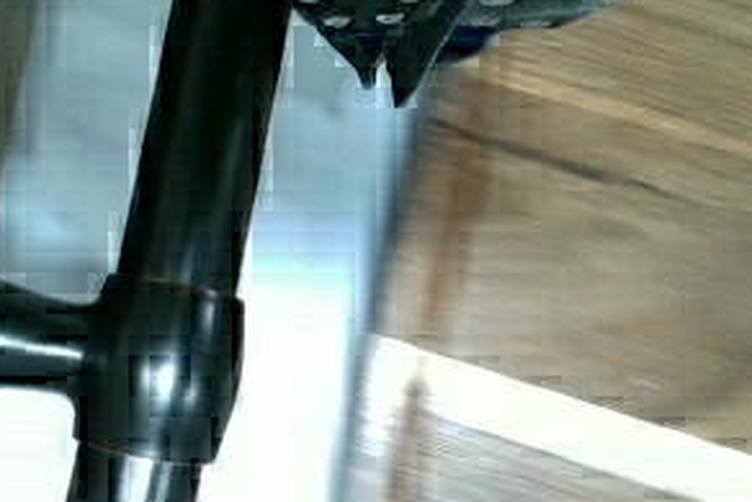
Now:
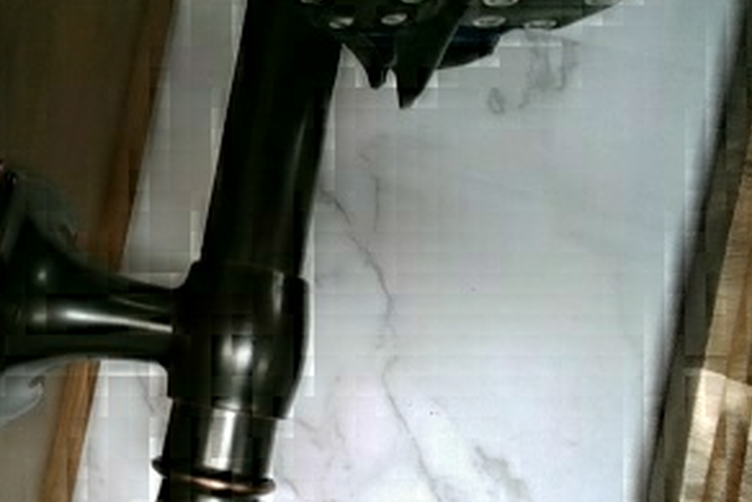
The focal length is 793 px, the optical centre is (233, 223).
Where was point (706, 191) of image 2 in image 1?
[416, 153]
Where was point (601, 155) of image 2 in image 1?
[314, 111]
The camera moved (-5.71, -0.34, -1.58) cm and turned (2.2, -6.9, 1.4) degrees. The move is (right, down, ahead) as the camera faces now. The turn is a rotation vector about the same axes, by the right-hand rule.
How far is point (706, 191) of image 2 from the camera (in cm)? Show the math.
In image 1: (416, 153)
Lens distortion: small
With the camera's turn undone = (416, 153) rotated by (-2.2, 6.9, -1.4) degrees = (518, 176)
Parallax in x = 518 − 706 = -188 px
Pixels from centre = 518 − 233 = 285 px
Depth = (focal length × move right − pixels from centre × move ahead) / parallax = (793 × (-5.71) − 285 × (-1.58)) / (-188) = (-4528.03 − (-450.3)) / (-188) = -4077.73 / (-188) = 21.7 cm
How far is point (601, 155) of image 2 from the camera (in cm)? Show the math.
In image 1: (314, 111)
Lens distortion: small
With the camera's turn undone = (314, 111) rotated by (-2.2, 6.9, -1.4) degrees = (409, 137)
Parallax in x = 409 − 601 = -192 px
Pixels from centre = 409 − 233 = 176 px
Depth = (focal length × move right − pixels from centre × move ahead) / parallax = (793 × (-5.71) − 176 × (-1.58)) / (-192) = (-4528.03 − (-278.08)) / (-192) = -4249.95 / (-192) = 22.1 cm
